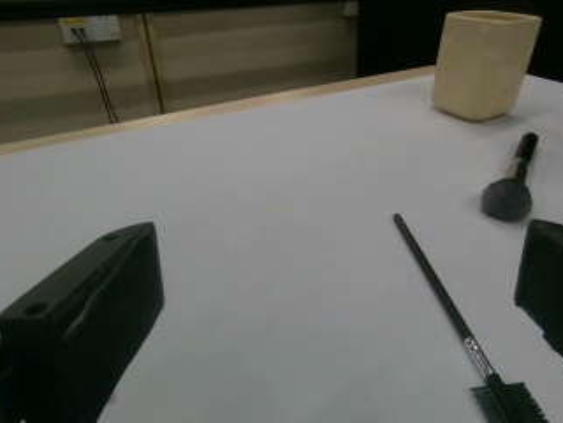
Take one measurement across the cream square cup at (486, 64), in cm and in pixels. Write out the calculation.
True size ≈ 9.7 cm
Opposite edges: (439, 55), (525, 73)
Size in the image = √((525 − 439)² + (73 − 55)²) = 88 px
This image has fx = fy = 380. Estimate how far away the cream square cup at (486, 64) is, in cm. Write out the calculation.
Depth = focal length × true size / size in the image = 380 × 9.7 / 88 = 41.9 cm
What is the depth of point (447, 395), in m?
0.171
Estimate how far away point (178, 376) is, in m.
0.178
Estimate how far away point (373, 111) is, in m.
0.475
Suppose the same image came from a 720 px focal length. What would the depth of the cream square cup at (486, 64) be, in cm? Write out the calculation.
Depth = focal length × true size / size in the image = 720 × 9.7 / 88 = 79.4 cm
